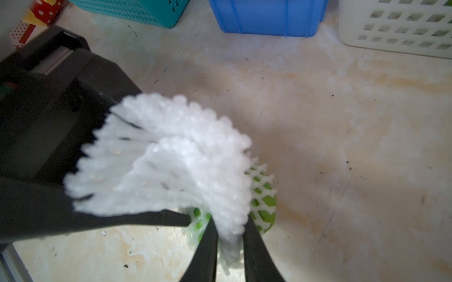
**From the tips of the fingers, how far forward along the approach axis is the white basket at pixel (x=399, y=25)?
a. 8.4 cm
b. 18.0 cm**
a.

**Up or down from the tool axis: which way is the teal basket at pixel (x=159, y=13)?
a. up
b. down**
a.

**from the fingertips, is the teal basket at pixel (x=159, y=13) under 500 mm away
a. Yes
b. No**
a.

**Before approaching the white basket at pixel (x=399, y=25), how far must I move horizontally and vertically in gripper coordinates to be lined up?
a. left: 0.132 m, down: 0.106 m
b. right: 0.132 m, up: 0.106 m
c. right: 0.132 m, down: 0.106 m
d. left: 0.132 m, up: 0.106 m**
b.

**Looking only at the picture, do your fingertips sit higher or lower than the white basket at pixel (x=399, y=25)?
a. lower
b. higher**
a.

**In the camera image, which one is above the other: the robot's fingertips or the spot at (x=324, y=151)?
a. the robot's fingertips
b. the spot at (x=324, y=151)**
b.

